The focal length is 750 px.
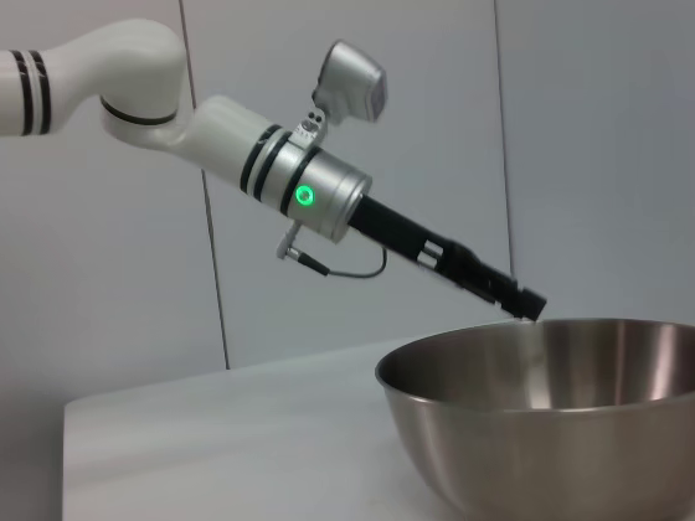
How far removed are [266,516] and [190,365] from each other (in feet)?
1.255

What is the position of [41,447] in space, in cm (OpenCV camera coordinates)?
(-33.6, 20.5, 83.3)

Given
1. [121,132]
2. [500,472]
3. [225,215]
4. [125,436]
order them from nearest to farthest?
[500,472] → [121,132] → [125,436] → [225,215]

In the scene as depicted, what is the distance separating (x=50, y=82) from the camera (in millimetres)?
510

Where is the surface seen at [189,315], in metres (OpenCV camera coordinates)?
(-0.183, 0.064, 0.872)

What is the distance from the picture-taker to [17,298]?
31.84 inches

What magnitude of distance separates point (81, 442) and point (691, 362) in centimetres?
53.1

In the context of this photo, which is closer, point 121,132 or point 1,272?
point 121,132

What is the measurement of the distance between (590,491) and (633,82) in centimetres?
49.5

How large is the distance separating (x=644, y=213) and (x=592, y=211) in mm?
77

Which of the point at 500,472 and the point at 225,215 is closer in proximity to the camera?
the point at 500,472

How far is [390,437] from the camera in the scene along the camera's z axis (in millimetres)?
635

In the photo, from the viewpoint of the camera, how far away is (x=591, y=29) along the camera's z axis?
811mm

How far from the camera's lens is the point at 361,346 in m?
0.948

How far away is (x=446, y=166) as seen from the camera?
963 mm

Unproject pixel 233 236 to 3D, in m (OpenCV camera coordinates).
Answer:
(-0.133, -0.028, 0.880)

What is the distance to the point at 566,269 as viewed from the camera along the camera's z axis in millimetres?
912

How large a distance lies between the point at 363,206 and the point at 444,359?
135 millimetres

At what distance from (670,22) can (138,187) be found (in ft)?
1.863

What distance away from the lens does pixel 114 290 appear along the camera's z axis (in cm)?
84.2

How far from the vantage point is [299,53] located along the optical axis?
2.898 ft

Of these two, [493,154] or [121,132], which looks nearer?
[121,132]

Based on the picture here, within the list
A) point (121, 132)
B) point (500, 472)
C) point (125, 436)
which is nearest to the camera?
point (500, 472)
